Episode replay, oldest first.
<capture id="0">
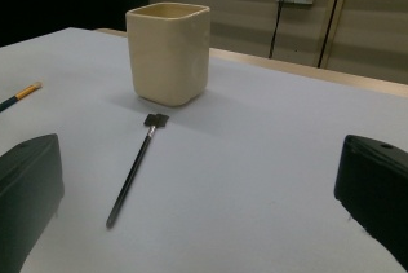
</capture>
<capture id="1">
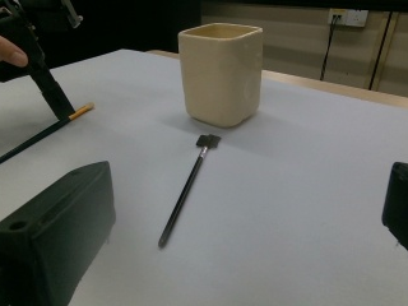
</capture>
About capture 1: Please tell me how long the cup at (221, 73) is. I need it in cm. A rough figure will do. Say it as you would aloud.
fourteen centimetres

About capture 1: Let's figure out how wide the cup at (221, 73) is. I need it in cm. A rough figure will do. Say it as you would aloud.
ten centimetres

